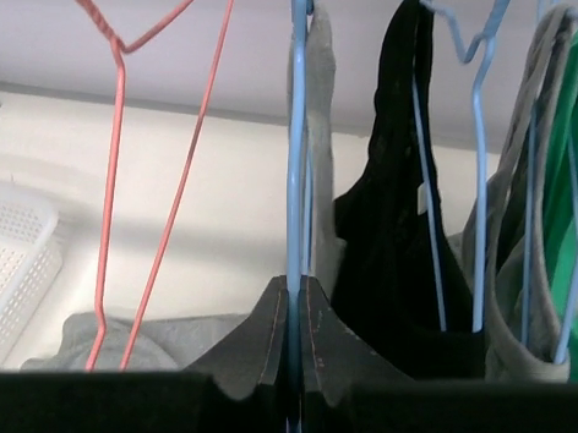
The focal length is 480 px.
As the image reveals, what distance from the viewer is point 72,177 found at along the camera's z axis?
29.79 inches

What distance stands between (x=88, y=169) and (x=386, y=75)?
559mm

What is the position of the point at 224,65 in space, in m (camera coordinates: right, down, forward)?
(-0.097, -0.227, 0.728)

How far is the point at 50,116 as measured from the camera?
0.837m

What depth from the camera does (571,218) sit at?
31.5cm

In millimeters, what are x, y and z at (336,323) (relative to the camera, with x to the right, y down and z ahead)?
(10, 24, 104)

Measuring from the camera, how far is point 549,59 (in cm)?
30.7

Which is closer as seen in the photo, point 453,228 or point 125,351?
point 125,351

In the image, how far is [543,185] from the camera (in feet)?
0.990

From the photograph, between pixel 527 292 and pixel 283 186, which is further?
pixel 283 186

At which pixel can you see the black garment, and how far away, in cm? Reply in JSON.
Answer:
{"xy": [393, 179], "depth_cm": 40.0}

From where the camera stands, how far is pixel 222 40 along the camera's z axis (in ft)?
2.234

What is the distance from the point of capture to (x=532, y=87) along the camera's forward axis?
32.4 cm

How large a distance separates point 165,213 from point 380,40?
1.260 ft

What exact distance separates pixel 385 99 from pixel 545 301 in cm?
20.0

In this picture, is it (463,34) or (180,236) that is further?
(180,236)

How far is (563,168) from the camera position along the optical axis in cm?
32.8

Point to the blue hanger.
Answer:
[296,118]

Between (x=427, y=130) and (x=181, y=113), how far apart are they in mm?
562
